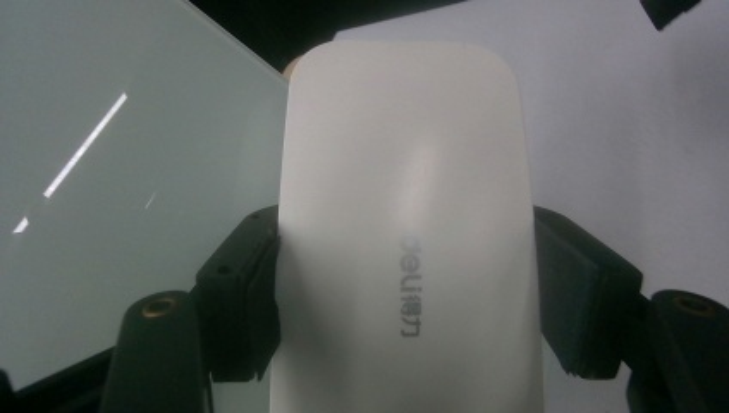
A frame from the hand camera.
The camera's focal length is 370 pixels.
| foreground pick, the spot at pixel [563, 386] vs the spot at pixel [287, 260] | The spot at pixel [287, 260]. |
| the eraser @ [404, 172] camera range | 8.8 cm. |
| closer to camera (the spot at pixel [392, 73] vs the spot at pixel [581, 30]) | The spot at pixel [392, 73]. |
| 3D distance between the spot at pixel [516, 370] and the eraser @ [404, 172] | 5.0 cm. |
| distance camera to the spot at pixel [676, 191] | 19.7 cm. |
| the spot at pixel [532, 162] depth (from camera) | 25.1 cm. |
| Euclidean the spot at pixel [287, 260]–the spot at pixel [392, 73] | 5.3 cm. |
